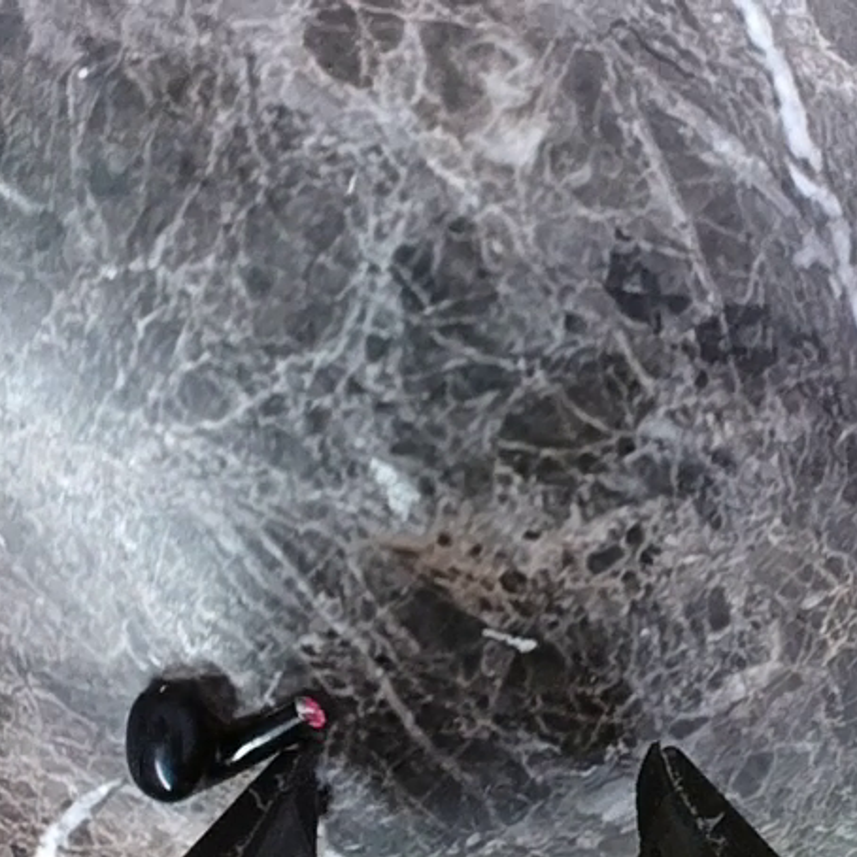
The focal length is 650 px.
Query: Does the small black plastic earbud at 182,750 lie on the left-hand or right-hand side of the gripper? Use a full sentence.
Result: With respect to the fingers, the small black plastic earbud at 182,750 is located on the left.
